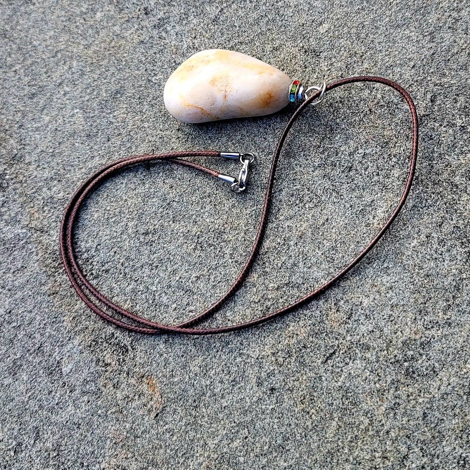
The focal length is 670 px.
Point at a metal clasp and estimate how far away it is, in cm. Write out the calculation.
Location: (243, 172)
Edge pixels: (236, 192), (240, 152)
Size in the image = sqrt((240 - 236)**2 + (192 - 152)**2) = 40 px
Real size ~ 1.3 cm
Distance = focal length * real size / size in the image = 670 * 1.3 / 40 = 21.8 cm
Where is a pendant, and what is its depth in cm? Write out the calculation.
Location: (228, 88)
Edge pixels: (164, 89), (323, 86)
Size in the image = sqrt((323 - 164)**2 + (89 - 86)**2) = 159 px
Real size ~ 5.2 cm
Distance = focal length * real size / size in the image = 670 * 5.2 / 159 = 21.9 cm
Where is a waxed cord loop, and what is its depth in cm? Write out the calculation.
Location: (181, 158)
Edge pixels: (74, 288), (417, 143)
Size in the image = sqrt((417 - 74)**2 + (288 - 143)**2) = 372 px
Real size ~ 12.0 cm
Distance = focal length * real size / size in the image = 670 * 12.0 / 372 = 21.6 cm
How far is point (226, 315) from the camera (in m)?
0.213
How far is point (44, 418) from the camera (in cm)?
20.9
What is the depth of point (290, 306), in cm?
21.0
